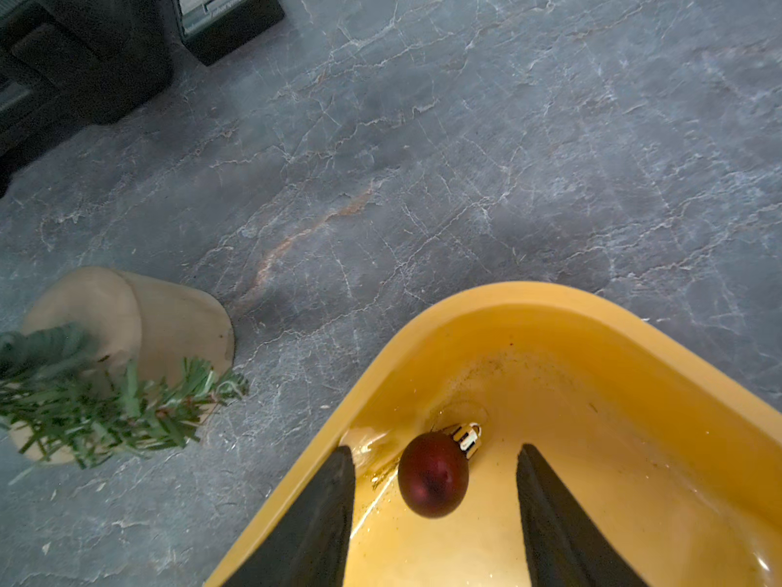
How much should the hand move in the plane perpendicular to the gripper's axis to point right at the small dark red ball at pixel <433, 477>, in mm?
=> left 2; down 25
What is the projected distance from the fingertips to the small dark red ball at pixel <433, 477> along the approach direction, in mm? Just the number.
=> 16
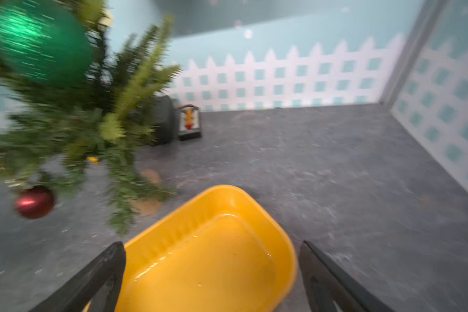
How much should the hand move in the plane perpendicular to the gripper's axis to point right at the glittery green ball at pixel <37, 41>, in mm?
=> left 120; up 98
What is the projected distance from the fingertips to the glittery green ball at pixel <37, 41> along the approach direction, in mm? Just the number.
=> 75
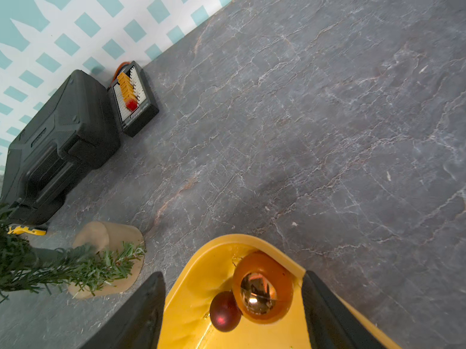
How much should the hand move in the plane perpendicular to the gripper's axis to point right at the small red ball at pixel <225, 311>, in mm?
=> left 9; down 83
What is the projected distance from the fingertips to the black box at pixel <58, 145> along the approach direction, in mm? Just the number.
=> 235
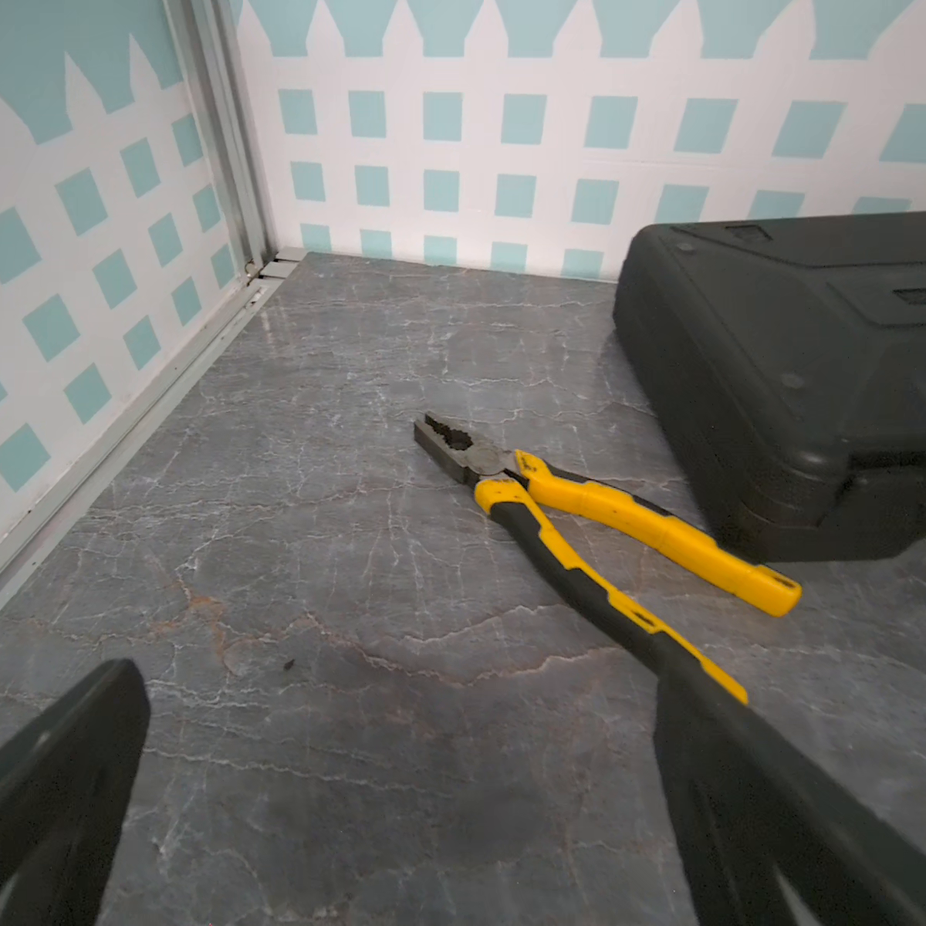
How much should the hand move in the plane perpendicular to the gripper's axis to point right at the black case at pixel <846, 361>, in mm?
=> right 179; up 26
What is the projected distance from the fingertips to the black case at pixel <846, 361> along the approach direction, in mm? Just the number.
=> 133
